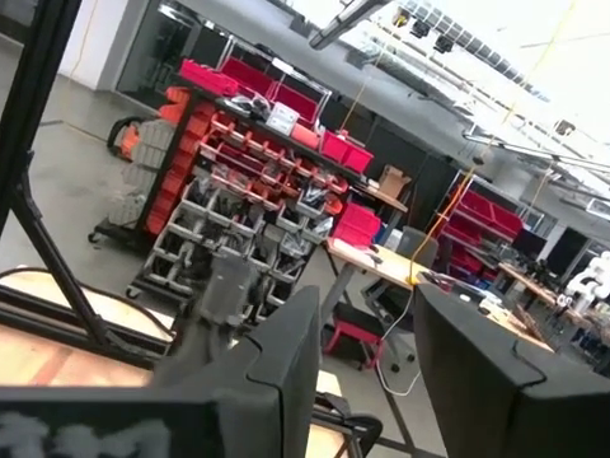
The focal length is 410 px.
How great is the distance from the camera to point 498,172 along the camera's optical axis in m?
5.161

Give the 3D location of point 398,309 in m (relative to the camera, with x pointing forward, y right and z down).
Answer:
(2.972, 0.683, 0.587)

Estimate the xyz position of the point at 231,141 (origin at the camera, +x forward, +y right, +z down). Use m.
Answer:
(2.276, -0.395, -0.474)

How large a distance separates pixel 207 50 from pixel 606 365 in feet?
16.188

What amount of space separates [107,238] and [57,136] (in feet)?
6.535

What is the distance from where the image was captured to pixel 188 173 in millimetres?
2522

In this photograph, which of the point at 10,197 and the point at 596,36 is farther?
the point at 596,36

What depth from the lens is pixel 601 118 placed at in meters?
4.513

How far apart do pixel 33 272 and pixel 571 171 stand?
568.6 centimetres

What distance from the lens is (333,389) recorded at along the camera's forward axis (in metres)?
0.960

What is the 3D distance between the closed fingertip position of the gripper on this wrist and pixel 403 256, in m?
3.115

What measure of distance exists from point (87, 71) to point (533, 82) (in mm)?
5456

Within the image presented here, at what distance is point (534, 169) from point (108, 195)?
484.4 centimetres

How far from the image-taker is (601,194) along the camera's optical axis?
16.142 feet

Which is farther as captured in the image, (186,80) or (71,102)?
(71,102)

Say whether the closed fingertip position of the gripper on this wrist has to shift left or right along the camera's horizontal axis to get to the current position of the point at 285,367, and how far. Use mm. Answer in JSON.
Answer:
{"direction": "left", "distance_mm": 19}

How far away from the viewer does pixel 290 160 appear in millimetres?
2301

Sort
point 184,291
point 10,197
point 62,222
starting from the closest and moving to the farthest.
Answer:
point 10,197 → point 184,291 → point 62,222

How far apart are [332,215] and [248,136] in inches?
25.33

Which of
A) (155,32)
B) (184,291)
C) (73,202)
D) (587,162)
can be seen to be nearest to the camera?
(184,291)

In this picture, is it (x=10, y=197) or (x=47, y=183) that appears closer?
(x=10, y=197)

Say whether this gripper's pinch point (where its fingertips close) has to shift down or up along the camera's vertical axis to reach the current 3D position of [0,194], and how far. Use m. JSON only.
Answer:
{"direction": "up", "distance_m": 0.071}

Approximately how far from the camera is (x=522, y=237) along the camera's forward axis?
5004mm

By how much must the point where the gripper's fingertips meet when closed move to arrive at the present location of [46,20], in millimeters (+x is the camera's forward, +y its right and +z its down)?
(468, -367, -301)

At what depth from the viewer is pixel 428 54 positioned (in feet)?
15.877

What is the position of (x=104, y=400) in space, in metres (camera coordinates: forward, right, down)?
(0.036, -0.017, 0.015)

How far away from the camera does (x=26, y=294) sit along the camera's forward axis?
76.2cm
